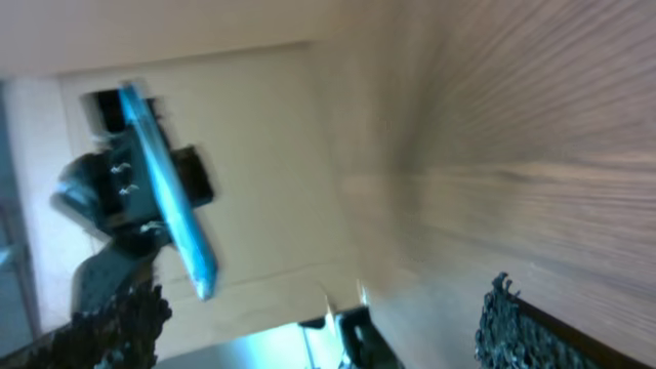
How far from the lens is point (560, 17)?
194mm

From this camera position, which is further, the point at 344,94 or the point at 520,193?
the point at 344,94

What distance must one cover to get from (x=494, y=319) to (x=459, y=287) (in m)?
0.33

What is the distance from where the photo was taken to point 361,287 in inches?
38.13

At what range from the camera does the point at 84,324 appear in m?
0.07

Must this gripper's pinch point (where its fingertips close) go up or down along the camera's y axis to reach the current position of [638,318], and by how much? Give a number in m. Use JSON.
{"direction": "down", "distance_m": 0.043}

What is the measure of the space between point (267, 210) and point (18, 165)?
64.4 cm

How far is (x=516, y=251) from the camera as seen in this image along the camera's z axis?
27.9 centimetres

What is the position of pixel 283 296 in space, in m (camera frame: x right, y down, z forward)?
(-0.117, 0.320, 0.938)

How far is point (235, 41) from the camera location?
0.86 metres

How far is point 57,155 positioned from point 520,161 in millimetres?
1046

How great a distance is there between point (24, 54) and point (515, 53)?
3.206 feet

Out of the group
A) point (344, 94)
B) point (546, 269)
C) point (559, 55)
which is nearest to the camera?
point (559, 55)

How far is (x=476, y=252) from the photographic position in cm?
34.0

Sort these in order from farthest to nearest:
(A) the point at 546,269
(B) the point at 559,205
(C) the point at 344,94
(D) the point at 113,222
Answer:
1. (C) the point at 344,94
2. (D) the point at 113,222
3. (A) the point at 546,269
4. (B) the point at 559,205

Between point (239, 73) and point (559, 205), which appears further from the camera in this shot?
point (239, 73)

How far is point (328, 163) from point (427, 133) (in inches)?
23.17

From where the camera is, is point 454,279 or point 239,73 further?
point 239,73

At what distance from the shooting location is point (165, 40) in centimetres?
78.8

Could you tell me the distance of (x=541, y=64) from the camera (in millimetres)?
213

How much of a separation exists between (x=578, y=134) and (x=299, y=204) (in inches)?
31.06

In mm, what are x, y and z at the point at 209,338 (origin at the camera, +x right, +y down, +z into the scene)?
(-316, 426, 906)

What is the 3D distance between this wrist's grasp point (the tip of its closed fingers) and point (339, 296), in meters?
0.91

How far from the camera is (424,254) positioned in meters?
0.47

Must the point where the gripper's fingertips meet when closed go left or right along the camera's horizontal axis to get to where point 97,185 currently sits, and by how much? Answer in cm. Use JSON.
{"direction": "left", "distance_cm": 19.5}

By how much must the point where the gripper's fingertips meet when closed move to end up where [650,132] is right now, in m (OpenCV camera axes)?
(0.160, -0.060, 0.068)

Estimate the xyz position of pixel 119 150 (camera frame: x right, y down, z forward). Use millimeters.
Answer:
(-168, -27, 270)
